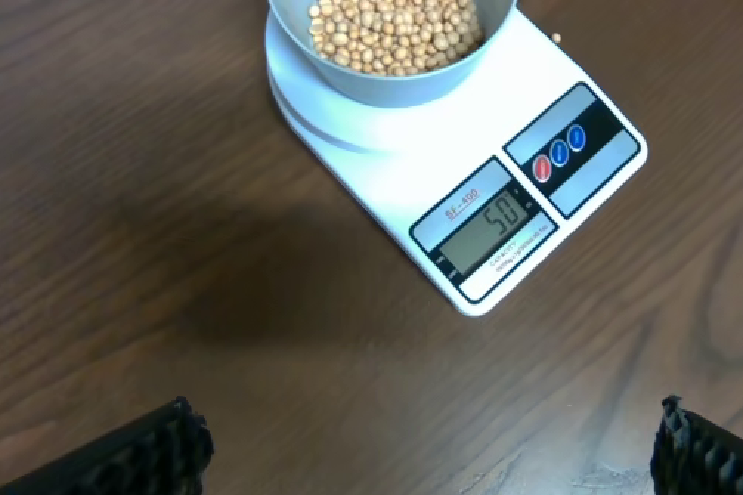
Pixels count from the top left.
How far in front of the tool tip does the scale seen at (550, 192) sit along the tool axis, ignoring sideways offset?
A: 33 cm
B: 19 cm
C: 11 cm
B

Is the scale seen at (550, 192) positioned to the left or right of the gripper in this frame?
A: left
B: right
B

